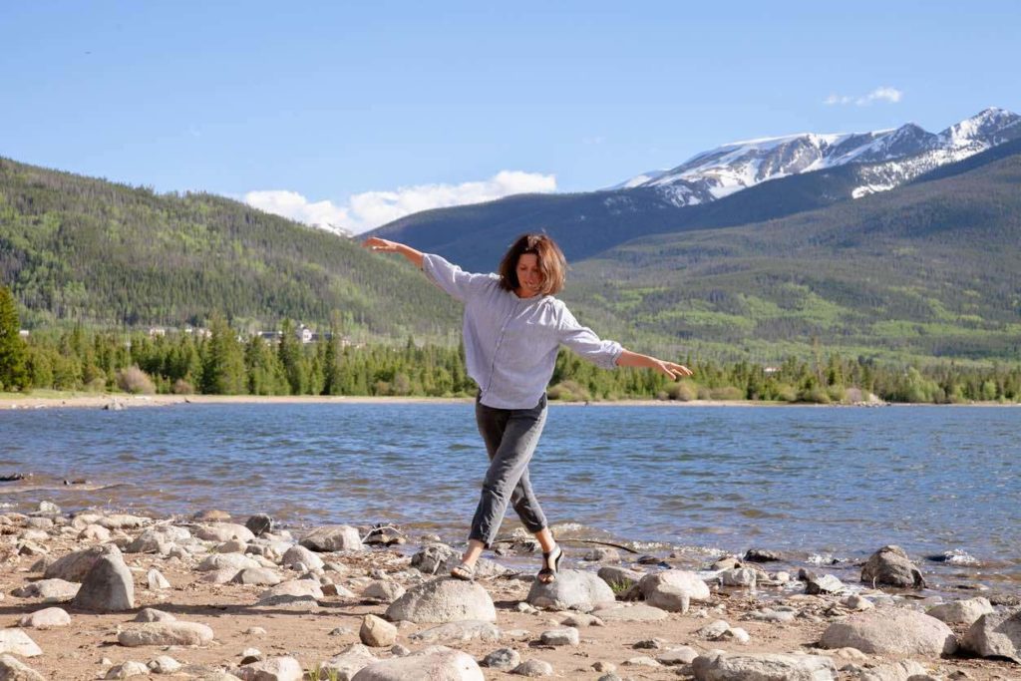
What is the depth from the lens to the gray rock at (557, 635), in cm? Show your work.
Edges: (539, 637), (579, 636)
Actual size across the line of sight ~ 29.9 cm
Apparent size = sqrt((579 - 539)**2 + (637 - 636)**2) = 40 px
Focal length ~ 1130 px
Depth = focal length * actual size / apparent size = 1130 * 29.9 / 40 = 844.7 cm
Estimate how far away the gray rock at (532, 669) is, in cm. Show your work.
Edges: (511, 671), (553, 673)
Actual size across the line of sight ~ 27.6 cm
Apparent size = sqrt((553 - 511)**2 + (673 - 671)**2) = 42 px
Depth = focal length * actual size / apparent size = 1130 * 27.6 / 42 = 742.6 cm
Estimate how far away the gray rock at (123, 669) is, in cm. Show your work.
Edges: (102, 676), (148, 668)
Actual size across the line of sight ~ 29.4 cm
Apparent size = sqrt((148 - 102)**2 + (676 - 668)**2) = 47 px
Depth = focal length * actual size / apparent size = 1130 * 29.4 / 47 = 706.9 cm
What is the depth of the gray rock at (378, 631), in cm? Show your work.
Edges: (359, 631), (398, 631)
Actual size across the line of sight ~ 28.3 cm
Apparent size = 398 - 359 = 39 px
Depth = focal length * actual size / apparent size = 1130 * 28.3 / 39 = 820.0 cm
